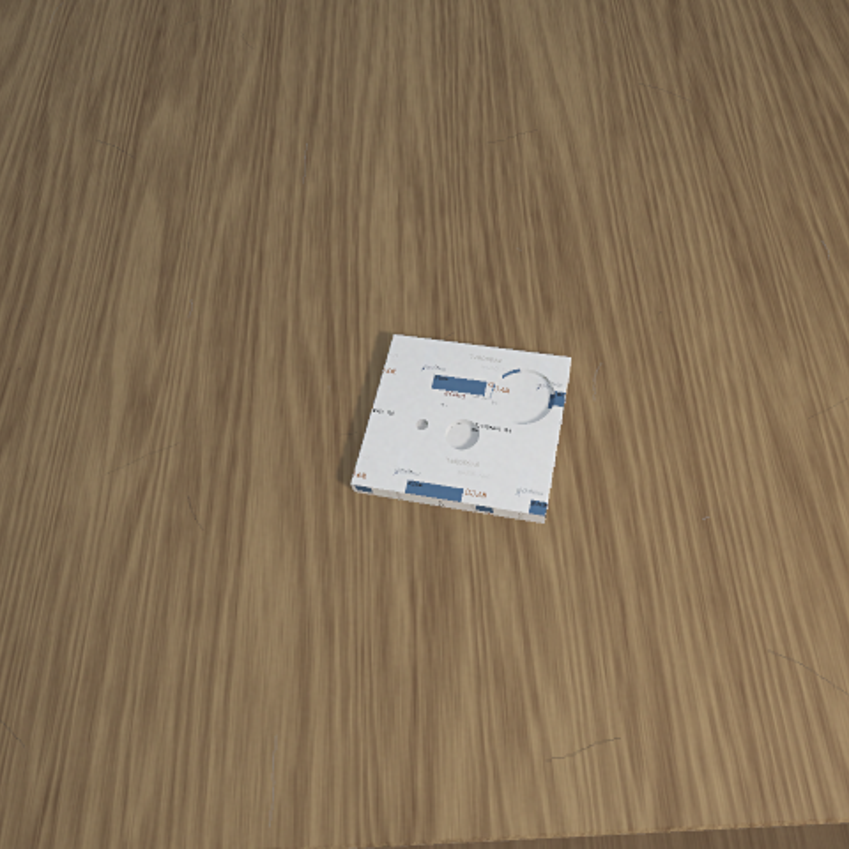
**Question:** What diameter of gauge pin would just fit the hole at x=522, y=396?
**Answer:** 4 centimeters

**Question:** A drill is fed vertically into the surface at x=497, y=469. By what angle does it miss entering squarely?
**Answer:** 0 degrees

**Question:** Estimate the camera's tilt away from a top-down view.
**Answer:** 28 degrees

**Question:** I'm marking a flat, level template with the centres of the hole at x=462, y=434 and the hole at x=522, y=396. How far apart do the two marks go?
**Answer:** 4 centimeters

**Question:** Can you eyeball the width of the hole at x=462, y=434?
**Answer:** 2 centimeters

